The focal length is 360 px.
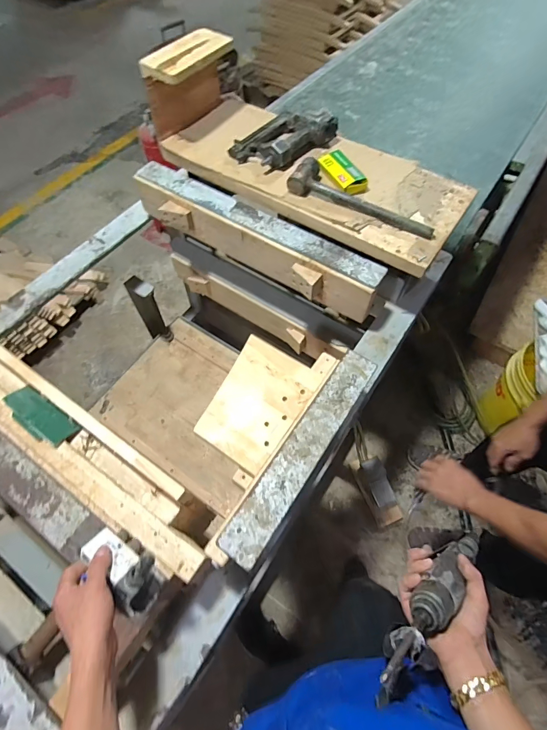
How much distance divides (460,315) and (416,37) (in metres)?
1.27

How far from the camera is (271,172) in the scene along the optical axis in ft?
2.76

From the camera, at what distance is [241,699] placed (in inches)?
40.96

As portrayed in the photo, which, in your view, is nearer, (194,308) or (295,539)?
(295,539)

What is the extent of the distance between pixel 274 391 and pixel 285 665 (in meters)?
0.96

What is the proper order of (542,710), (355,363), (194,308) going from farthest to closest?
(194,308), (542,710), (355,363)

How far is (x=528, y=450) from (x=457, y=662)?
56.5 cm

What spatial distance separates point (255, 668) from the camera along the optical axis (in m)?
1.07

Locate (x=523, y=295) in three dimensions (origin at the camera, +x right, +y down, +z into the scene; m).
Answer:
(1.110, -0.309, 1.606)

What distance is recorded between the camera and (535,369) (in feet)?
3.67

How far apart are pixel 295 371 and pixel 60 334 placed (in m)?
1.43

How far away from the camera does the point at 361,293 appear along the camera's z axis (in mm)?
758

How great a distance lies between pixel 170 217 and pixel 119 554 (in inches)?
29.02

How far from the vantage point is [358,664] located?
46.2 centimetres

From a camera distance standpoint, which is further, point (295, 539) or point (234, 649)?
point (295, 539)

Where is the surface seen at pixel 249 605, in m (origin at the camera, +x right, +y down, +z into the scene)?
(-0.074, 0.748, 1.128)

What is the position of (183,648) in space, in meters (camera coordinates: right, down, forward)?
(-0.138, 0.438, 0.560)

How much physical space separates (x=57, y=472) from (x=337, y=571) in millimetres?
1027

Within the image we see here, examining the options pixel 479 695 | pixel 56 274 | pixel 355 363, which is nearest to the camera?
pixel 479 695

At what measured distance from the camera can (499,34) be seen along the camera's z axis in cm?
166.7

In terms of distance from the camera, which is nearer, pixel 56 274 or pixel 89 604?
pixel 89 604

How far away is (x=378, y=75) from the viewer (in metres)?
1.43

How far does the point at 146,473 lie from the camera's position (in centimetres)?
55.7
